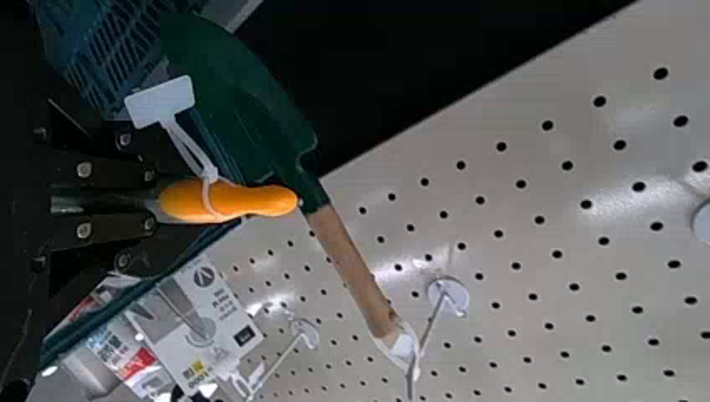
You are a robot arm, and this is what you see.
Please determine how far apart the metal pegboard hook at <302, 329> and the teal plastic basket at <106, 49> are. 31.0 cm
